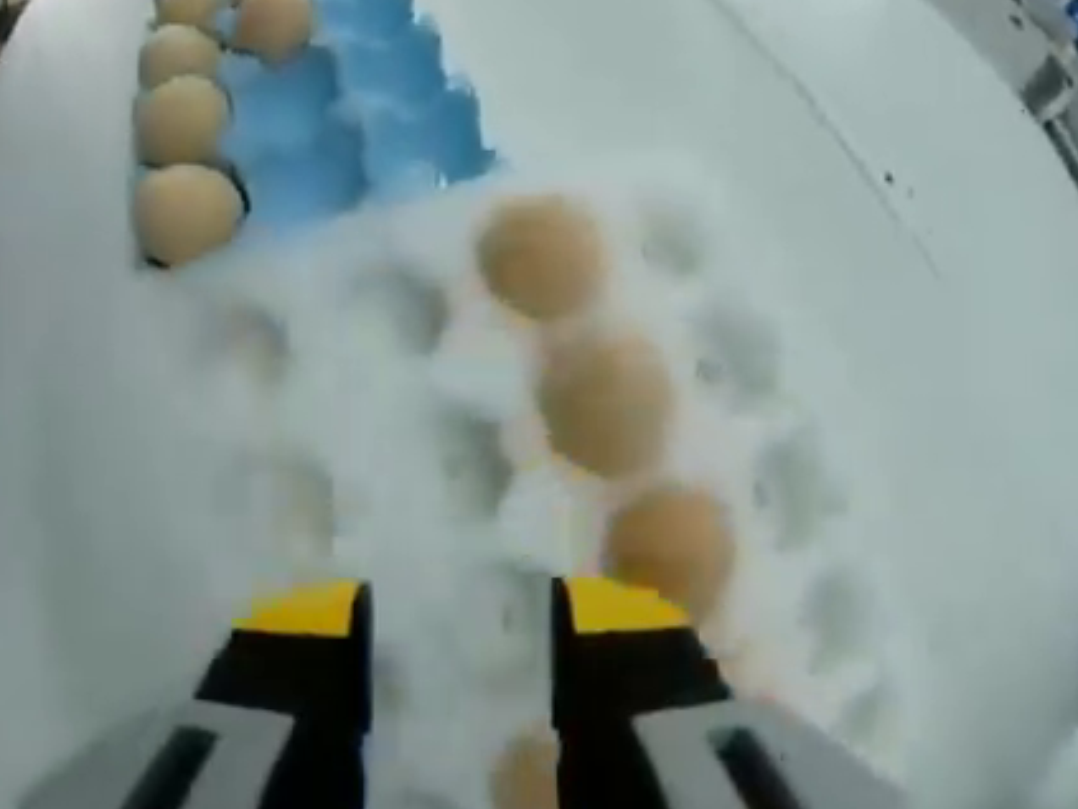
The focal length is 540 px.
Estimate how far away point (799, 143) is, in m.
0.250
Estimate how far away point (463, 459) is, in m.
0.146
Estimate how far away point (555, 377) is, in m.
0.151
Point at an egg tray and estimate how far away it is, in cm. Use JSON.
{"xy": [357, 123], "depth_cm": 19.1}
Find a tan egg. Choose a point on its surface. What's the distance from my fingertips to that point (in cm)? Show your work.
Where the fingertips would meet: at (505, 547), depth ≈ 12.8 cm
Tan egg: at (542, 260), depth ≈ 15.5 cm
Forward = object depth - fingertip depth = 15.5 - 12.8 = 2.7 cm
Right of the fingertips ≈ 1.3 cm
Down from the fingertips ≈ -7.5 cm
Distance = √(forward² + right² + down²) = √(2.7² + 1.3² + (-7.5)²) = 8.1 cm
